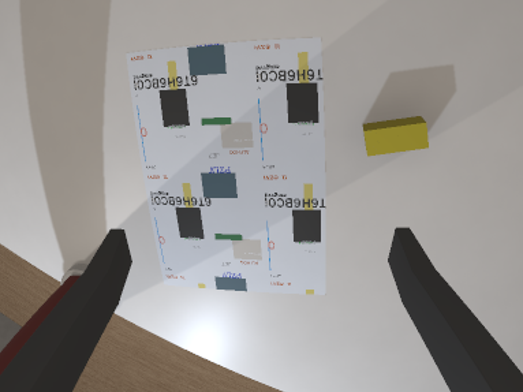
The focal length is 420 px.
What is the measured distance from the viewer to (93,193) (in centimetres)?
50.0

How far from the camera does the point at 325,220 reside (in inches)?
17.91

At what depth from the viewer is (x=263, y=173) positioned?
17.55 inches

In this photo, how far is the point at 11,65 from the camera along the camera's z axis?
0.451 meters

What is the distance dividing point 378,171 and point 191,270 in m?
0.259

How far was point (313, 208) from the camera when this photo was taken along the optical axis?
45.2 cm

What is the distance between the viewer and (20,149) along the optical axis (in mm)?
498

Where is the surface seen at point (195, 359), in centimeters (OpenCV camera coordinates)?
(-29.7, 74.9, 178.7)

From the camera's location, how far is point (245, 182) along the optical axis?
45.4 centimetres

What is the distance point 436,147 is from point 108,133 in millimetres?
365

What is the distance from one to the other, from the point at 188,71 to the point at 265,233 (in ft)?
0.657

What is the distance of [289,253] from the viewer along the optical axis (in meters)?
0.480

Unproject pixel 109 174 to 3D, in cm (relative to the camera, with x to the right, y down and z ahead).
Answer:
(-18.4, -2.6, 48.4)

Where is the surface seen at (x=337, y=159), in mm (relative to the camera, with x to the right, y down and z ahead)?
(79, -38, 425)

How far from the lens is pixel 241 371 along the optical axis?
57.6 centimetres
